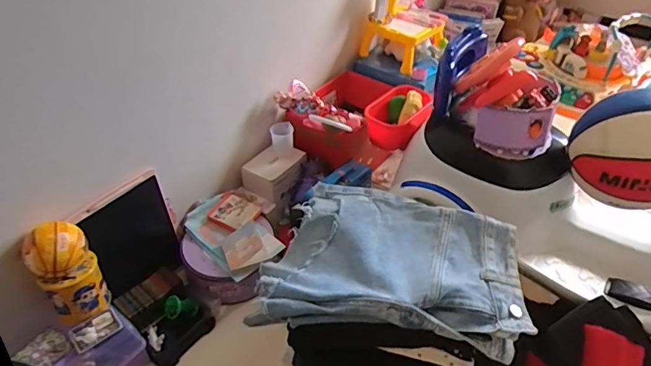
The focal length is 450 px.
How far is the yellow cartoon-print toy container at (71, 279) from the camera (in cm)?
75.9
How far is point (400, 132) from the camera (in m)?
1.022
